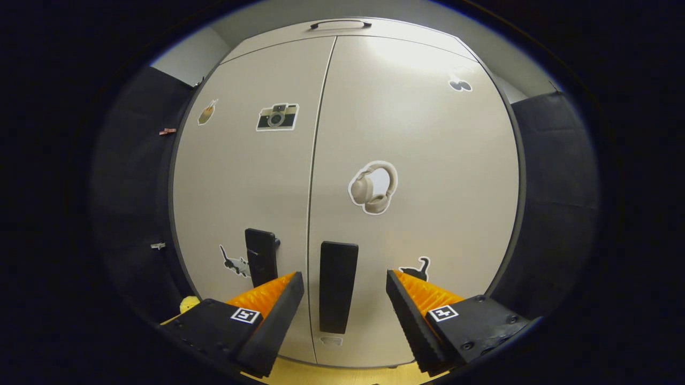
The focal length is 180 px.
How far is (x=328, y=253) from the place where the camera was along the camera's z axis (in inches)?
5.11

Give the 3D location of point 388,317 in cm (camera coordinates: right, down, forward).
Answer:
(5.8, 17.5, 16.2)

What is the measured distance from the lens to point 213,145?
0.169 meters

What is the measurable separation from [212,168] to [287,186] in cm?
11.7

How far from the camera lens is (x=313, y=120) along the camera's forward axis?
157 millimetres

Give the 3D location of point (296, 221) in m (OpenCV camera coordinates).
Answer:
(-0.046, 0.027, 0.164)

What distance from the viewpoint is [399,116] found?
148 millimetres

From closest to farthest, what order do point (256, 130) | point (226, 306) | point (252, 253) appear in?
point (226, 306), point (252, 253), point (256, 130)

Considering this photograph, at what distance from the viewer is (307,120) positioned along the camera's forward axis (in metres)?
0.158

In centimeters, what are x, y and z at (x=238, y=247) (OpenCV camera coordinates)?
(-12.9, 7.1, 17.4)

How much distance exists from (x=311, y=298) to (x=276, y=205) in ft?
0.430

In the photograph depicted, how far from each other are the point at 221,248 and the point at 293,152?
0.561 feet

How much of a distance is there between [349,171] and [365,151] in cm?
2.6

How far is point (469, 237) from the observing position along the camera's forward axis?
145 mm

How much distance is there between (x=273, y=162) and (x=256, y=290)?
13.5cm

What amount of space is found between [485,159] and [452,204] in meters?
0.075

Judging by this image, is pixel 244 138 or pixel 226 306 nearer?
pixel 226 306

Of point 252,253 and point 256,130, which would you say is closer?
point 252,253

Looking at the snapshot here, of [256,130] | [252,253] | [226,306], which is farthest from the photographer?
[256,130]

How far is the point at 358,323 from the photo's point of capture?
0.166 meters

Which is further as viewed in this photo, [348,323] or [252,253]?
[348,323]

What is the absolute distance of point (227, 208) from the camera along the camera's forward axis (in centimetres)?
17.1

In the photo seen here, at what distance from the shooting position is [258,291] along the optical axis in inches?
3.82
